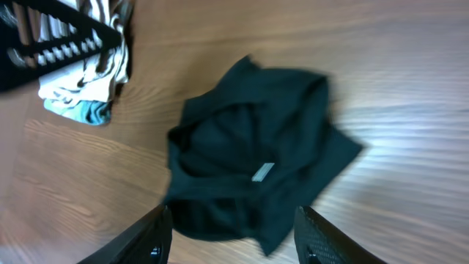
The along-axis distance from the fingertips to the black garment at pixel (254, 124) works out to 19.9 centimeters.
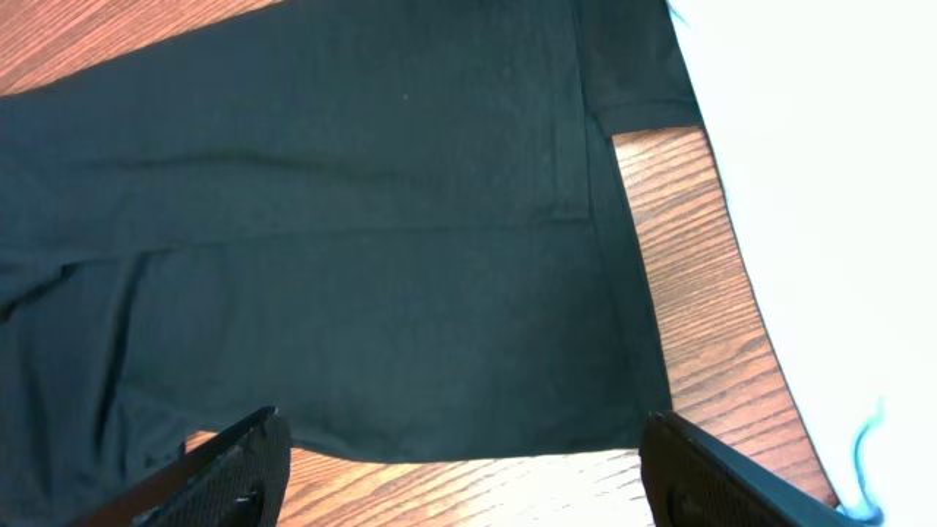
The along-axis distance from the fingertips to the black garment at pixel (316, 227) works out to 23.0 centimeters.
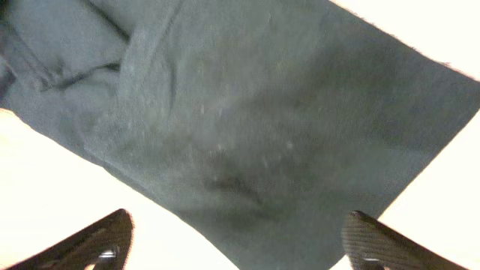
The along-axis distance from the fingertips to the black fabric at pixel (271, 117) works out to 9.4 centimeters.
